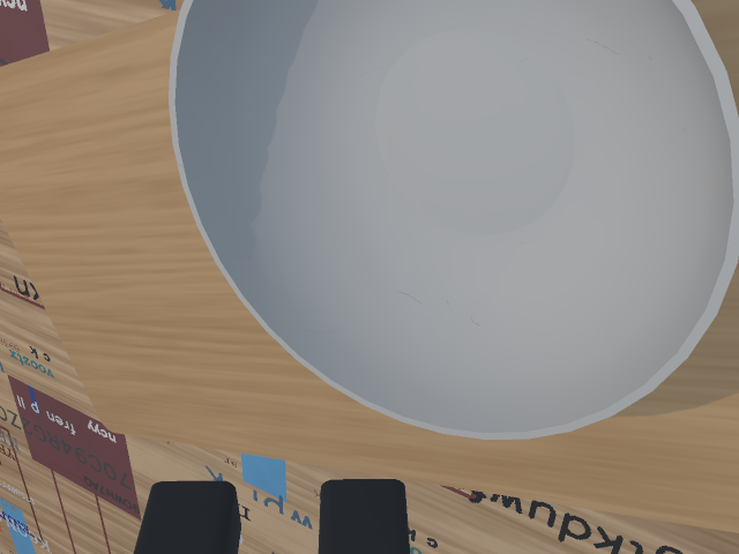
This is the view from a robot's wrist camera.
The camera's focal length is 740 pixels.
Compared with the surface at (684, 199), is the surface at (275, 242) farther from the camera? Write 1 for yes and 0 for no.
Answer:
1
Quick one: depth of the bowl located at (465, 195)? (Unit: m) Just the number.
Answer:
0.280
What's the z-distance of the surface at (721, 236) from the camera? (Unit: m) Just the number.
Answer:
0.198
For the log: distance between the surface at (79, 96) and the bowl located at (465, 195)? (Unit: m) Just the number.
Answer:
0.209
I want the one farther from the camera, the surface at (701, 214) or the surface at (79, 96).
Answer:
surface at (79, 96)
What's the depth to the surface at (644, 421)? (Unit: m) Just the number.
Answer:
0.294
Estimate how far the surface at (721, 236) lies from the surface at (684, 199) in the physical scene. (Unit: m) Just the number.
Answer:
0.025
Tell me the distance between the camera and the surface at (433, 517). (Unit: m) Just the number.
Answer:
0.385
